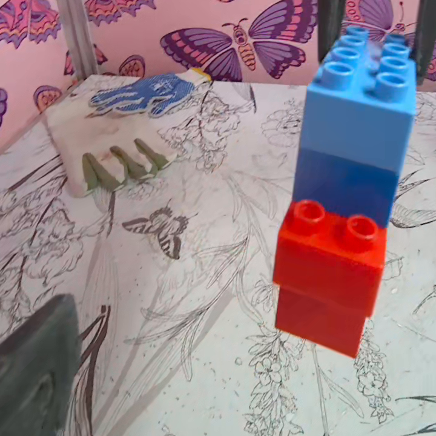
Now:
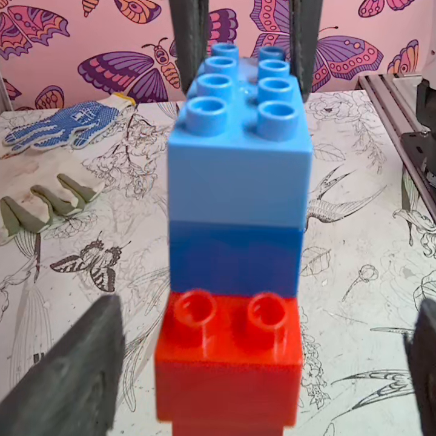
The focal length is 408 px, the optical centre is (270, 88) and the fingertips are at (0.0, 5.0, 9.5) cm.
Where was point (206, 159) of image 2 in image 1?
[335, 106]
